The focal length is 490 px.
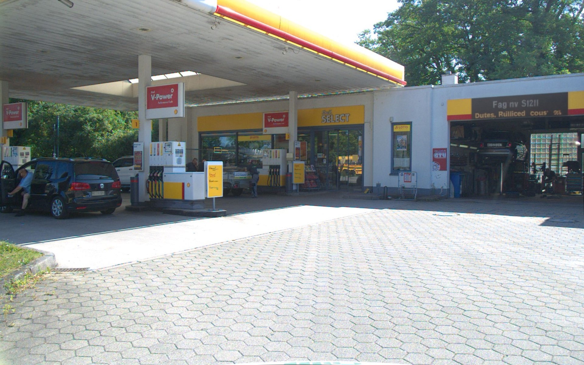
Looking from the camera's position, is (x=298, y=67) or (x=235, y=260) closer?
(x=235, y=260)

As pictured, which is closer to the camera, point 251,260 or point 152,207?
point 251,260

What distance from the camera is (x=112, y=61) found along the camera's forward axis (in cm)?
1683

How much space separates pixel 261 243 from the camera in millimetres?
9686

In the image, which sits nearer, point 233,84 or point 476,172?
point 233,84

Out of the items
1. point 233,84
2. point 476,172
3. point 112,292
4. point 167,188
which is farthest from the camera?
point 476,172

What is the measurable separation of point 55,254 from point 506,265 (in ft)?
23.3

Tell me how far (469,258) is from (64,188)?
10.2 metres

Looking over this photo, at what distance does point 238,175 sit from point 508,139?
11916mm

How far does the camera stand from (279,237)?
410 inches

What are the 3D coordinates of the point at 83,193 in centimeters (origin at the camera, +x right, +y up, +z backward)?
(-570, -36, -1312)

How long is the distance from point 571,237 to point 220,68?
12.5 metres

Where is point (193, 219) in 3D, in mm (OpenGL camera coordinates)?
(-2813, -1028, -13357)

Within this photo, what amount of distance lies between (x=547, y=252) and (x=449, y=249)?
1.69 meters

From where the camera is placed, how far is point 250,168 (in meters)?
21.4

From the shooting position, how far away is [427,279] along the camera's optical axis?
265 inches

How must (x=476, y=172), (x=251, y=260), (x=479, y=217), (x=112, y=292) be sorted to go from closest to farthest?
(x=112, y=292), (x=251, y=260), (x=479, y=217), (x=476, y=172)

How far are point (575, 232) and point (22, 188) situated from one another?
47.0ft

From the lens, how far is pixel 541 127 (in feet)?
85.1

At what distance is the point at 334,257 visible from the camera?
27.2 feet

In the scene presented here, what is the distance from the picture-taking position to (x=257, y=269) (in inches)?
292

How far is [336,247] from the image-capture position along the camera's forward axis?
9265mm

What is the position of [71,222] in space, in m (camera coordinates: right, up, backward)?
(-5.80, -1.05, -12.63)
